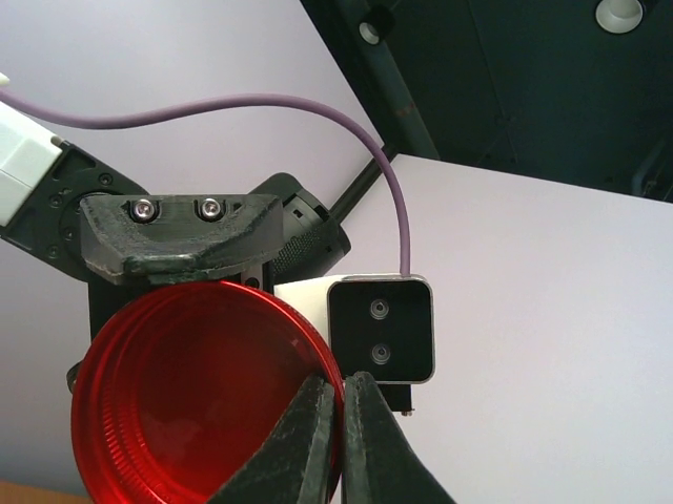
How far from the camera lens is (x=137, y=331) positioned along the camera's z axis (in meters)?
0.095

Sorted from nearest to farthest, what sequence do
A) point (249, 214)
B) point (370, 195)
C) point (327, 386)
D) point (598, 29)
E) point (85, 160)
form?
point (327, 386) < point (249, 214) < point (85, 160) < point (370, 195) < point (598, 29)

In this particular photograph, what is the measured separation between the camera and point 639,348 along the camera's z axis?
1.605 feet

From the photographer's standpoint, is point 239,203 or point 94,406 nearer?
point 94,406

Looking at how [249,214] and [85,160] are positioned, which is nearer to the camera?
[249,214]

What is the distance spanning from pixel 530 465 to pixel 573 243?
32.1cm

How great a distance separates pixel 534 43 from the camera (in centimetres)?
122.9

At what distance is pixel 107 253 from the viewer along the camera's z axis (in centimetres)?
10.2

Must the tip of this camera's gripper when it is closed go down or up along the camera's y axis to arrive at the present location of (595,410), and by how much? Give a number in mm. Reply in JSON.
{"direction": "down", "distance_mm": 152}

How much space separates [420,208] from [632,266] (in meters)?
0.375

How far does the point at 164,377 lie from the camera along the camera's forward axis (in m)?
0.099

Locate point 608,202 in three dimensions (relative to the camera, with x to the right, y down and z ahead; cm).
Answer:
(41.1, -7.5, 61.8)

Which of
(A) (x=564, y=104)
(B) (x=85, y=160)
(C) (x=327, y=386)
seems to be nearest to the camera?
(C) (x=327, y=386)

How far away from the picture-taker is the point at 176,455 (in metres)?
0.100

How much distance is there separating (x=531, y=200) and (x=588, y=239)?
0.124m

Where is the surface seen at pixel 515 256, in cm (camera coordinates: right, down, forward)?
(28.2, 0.9, 64.9)

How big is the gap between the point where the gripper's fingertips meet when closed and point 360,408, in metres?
0.024

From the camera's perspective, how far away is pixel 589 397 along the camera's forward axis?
0.488 meters

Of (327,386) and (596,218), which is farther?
(596,218)

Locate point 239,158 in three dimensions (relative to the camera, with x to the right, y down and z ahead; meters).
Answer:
(-0.180, -0.172, 0.758)

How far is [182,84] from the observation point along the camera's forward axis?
65.7 centimetres

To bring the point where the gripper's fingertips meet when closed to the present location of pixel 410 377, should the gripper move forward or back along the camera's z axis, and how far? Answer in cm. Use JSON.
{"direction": "forward", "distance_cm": 7.1}

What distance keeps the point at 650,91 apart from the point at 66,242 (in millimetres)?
1474

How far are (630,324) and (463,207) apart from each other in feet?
1.106

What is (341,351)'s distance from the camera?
0.172 metres

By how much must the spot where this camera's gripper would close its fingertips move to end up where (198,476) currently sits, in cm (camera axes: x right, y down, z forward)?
(-3.5, 2.1, 0.4)

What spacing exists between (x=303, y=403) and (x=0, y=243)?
696mm
